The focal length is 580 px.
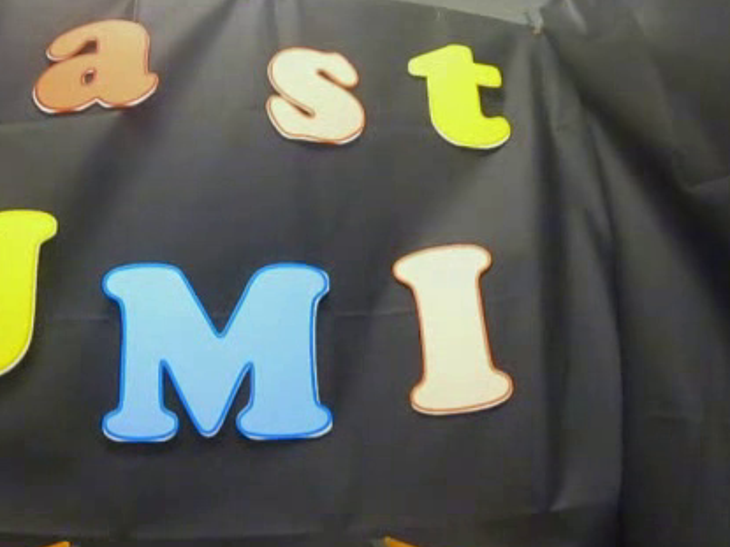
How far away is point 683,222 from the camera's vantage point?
30.64 inches

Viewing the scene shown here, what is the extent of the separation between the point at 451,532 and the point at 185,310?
546 millimetres

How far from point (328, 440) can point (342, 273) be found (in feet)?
0.930

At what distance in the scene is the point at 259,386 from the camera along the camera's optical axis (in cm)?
78.4

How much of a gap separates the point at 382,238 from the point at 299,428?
1.165ft

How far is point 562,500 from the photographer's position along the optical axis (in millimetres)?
793

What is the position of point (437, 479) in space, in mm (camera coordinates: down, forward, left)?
(341, 801, -118)

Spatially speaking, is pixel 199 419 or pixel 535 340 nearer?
pixel 199 419

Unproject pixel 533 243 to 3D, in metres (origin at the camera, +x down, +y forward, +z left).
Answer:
(-0.061, 0.940, -0.285)

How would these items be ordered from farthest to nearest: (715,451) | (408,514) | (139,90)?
(139,90)
(408,514)
(715,451)

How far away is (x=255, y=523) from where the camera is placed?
0.727m

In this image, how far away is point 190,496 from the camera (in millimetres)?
717

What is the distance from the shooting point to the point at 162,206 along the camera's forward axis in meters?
0.829

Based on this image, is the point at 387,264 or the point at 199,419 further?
the point at 387,264

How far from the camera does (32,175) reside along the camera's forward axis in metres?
0.796

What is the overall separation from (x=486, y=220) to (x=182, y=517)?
70.7 cm

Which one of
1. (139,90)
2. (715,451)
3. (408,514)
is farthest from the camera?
(139,90)

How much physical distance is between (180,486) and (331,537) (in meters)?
0.235

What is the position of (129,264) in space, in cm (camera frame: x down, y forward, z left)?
(-1.9, 78.9, 34.0)

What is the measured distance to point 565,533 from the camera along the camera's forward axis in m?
0.776

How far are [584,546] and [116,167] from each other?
3.304 ft

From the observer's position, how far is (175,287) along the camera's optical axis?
2.609 ft

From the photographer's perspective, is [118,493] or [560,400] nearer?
[118,493]
